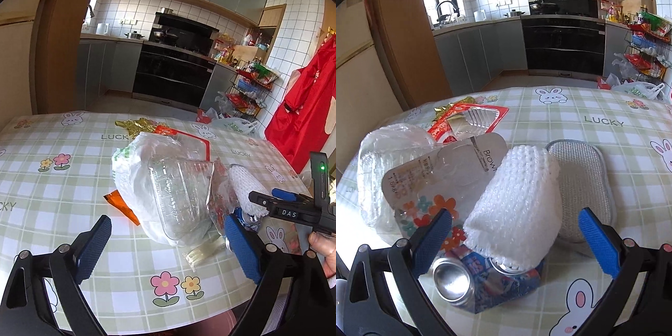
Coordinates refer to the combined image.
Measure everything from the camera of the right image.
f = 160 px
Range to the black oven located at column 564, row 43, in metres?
1.255 metres.
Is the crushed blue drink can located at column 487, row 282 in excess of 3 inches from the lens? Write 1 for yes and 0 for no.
1
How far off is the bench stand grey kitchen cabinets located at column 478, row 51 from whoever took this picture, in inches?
48.5 inches.
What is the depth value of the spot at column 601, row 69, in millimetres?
1302 millimetres.
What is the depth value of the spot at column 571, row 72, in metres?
1.501 metres.
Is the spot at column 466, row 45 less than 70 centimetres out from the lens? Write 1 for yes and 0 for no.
0
